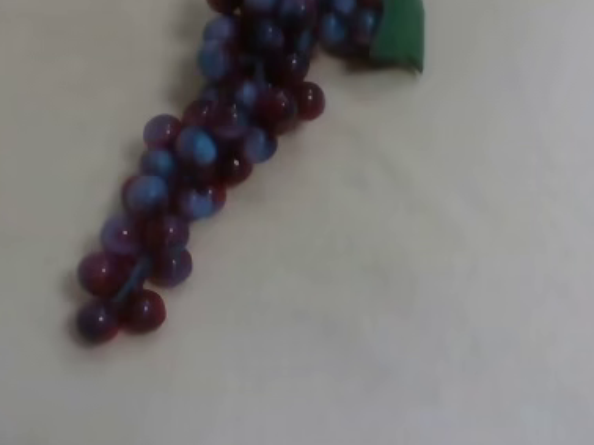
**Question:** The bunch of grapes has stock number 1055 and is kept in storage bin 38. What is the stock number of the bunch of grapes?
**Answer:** The stock number of the bunch of grapes is 1055.

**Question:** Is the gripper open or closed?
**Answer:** The gripper can't be seen in this photo, so there's no telling whether it is open or closed.

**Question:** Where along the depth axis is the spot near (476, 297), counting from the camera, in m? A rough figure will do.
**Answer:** 0.42

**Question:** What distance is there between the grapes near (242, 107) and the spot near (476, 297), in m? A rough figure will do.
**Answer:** 0.13

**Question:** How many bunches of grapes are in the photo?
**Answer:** There is one bunch of grapes.

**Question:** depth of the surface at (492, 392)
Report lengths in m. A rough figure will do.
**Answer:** 0.39

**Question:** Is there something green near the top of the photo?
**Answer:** Yes, there is.

